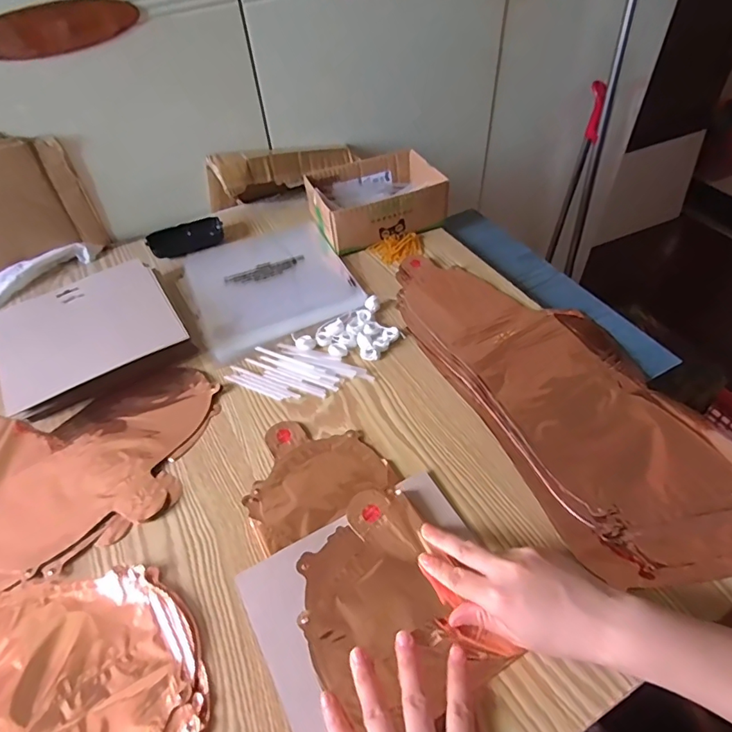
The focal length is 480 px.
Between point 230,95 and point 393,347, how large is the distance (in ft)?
1.594

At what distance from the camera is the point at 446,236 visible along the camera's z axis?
2.368 ft

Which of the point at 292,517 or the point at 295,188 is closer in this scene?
the point at 292,517

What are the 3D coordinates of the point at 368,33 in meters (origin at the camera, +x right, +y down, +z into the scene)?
(0.005, -0.529, 0.764)

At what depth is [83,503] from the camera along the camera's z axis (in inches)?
18.14

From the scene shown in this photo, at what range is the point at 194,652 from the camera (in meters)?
0.373

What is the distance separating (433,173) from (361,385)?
0.375 meters

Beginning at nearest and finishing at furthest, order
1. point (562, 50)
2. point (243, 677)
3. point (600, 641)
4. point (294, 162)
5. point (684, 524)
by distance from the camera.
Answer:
point (600, 641) < point (243, 677) < point (684, 524) < point (294, 162) < point (562, 50)

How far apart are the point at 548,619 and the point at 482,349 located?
303 millimetres

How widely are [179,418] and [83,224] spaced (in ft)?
1.341

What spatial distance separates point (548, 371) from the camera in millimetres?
541

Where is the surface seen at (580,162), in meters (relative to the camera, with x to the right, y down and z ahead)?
(0.507, -0.479, 1.135)

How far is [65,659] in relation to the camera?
1.229 feet

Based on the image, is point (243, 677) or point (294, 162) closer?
point (243, 677)

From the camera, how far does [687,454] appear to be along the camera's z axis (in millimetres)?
463

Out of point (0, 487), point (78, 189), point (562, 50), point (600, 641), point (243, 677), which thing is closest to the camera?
point (600, 641)

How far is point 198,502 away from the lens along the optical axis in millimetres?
461

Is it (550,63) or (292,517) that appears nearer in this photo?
(292,517)

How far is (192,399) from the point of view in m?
0.540

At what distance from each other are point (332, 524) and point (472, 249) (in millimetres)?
465

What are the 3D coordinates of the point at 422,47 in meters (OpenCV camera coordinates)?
(0.097, -0.543, 0.819)

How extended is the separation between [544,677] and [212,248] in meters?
0.665

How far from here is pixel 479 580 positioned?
0.366m
